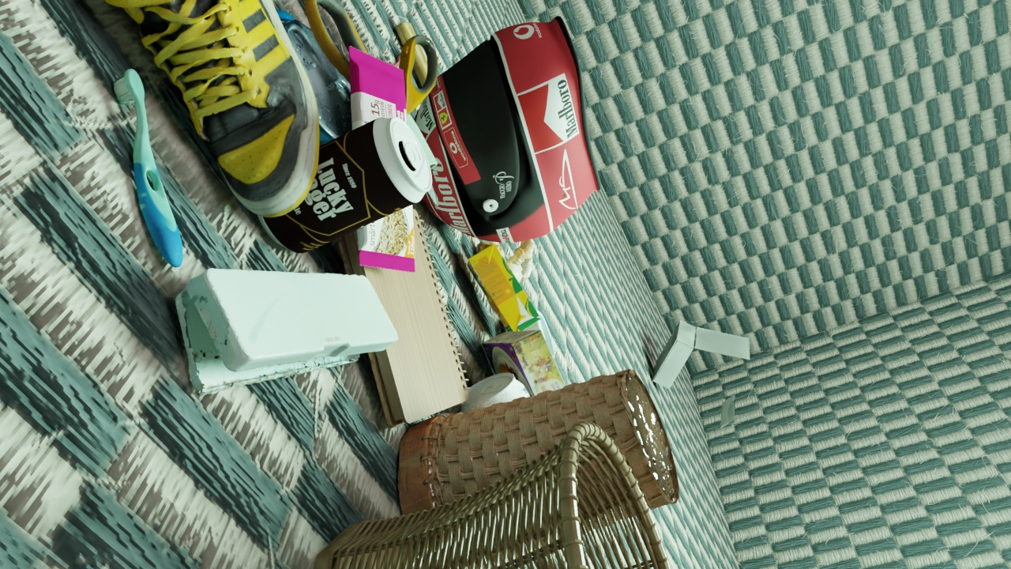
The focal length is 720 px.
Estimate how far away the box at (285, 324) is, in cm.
52.5
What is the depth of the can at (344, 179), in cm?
57.6
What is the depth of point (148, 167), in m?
0.45
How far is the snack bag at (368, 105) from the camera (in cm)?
64.7
